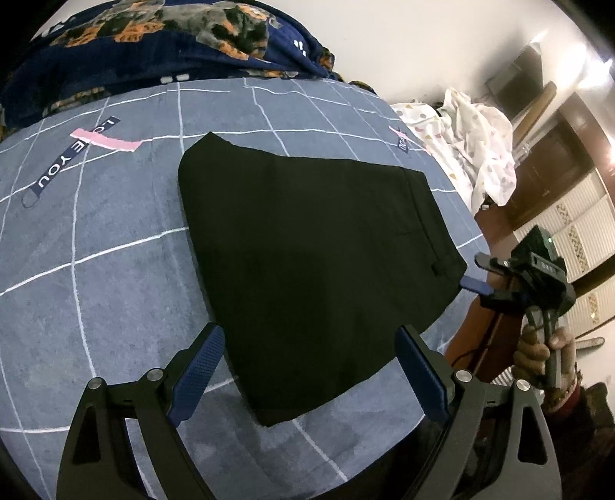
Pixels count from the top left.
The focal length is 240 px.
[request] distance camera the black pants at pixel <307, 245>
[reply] 19.0cm
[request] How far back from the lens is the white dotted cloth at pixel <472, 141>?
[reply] 72.9cm
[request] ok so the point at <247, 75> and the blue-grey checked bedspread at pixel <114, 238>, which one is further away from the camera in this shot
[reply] The point at <247, 75>
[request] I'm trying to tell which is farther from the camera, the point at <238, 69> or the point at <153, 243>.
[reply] The point at <238, 69>
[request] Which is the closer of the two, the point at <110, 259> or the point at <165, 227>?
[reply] The point at <110, 259>
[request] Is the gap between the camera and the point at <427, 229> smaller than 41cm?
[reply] Yes
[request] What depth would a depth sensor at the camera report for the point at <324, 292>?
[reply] 18.1cm
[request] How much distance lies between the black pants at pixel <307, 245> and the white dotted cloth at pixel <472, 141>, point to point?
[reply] 100.9cm
